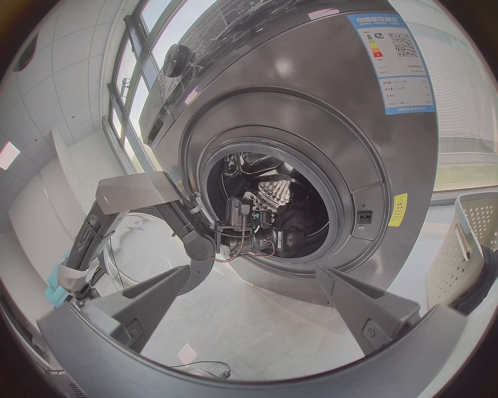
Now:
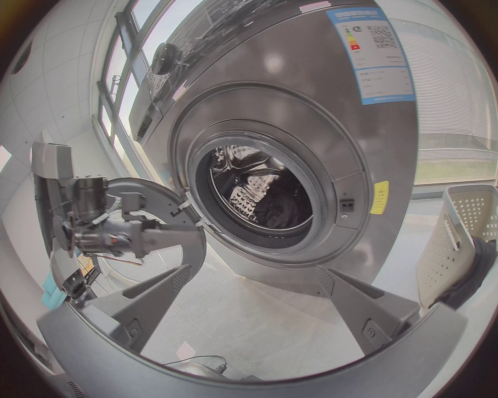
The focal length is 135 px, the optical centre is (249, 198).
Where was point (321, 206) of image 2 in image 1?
[338, 217]
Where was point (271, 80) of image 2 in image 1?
[290, 85]
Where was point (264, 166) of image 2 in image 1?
[275, 172]
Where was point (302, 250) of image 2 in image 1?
[314, 260]
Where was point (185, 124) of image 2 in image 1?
[197, 129]
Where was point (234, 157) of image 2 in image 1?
[245, 162]
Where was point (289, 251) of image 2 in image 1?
[302, 261]
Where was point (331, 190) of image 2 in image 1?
[349, 200]
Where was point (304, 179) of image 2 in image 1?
[321, 189]
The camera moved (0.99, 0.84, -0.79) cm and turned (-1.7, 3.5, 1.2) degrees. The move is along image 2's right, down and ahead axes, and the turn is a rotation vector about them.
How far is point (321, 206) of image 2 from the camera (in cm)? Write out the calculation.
Same point in image 1: (338, 217)
Lens distortion: too large to triangulate
Depth ≈ 20.1 cm
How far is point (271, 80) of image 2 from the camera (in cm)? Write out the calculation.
Same point in image 1: (290, 85)
Lens distortion: too large to triangulate
Depth ≈ 12.1 cm
